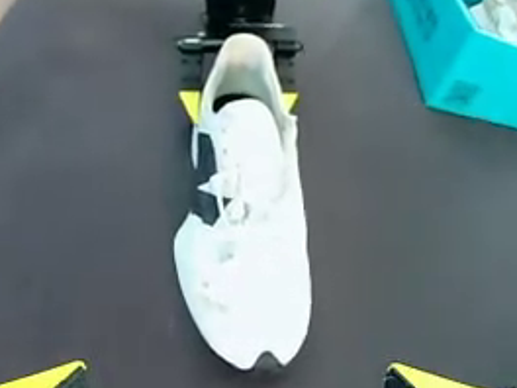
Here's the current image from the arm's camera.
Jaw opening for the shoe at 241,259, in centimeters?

Approximately 9.1 cm

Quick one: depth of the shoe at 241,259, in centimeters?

Approximately 30.2 cm

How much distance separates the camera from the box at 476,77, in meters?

Approximately 0.437 m

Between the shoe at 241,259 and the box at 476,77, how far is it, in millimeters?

Approximately 390 mm

